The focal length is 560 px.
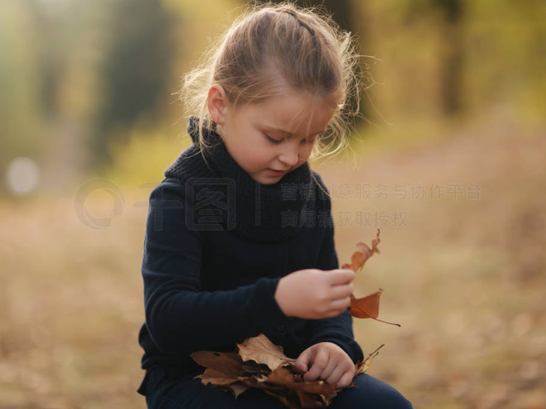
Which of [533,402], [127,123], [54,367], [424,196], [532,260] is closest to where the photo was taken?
[533,402]

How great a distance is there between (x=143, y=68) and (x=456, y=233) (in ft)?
48.3

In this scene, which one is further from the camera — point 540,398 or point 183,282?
point 540,398

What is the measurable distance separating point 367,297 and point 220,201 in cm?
45

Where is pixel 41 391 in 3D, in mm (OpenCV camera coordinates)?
(-1200, 968, 2935)

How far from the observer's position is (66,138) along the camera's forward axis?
22.5m

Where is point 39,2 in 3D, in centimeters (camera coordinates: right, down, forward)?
(-961, -830, 2331)

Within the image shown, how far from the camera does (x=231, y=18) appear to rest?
215 centimetres

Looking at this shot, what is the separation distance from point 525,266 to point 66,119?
21074 mm

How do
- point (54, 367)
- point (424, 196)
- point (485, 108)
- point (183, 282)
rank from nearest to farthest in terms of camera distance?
point (183, 282)
point (54, 367)
point (424, 196)
point (485, 108)

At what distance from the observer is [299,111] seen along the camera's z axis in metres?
1.37

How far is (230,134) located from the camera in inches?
57.7

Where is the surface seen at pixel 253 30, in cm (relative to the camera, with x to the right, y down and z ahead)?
(-5, -44, 144)

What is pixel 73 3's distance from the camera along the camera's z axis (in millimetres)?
21883

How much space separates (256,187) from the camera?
1493 mm

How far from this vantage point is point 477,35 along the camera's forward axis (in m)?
13.1

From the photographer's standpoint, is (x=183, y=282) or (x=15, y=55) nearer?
(x=183, y=282)

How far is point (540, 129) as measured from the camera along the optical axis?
825 centimetres

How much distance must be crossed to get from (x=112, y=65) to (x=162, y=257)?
18290 mm

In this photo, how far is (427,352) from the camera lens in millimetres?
3569

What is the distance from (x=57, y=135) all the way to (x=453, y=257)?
2134cm

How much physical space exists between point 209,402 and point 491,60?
1383 cm

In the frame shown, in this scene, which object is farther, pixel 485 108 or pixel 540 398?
pixel 485 108
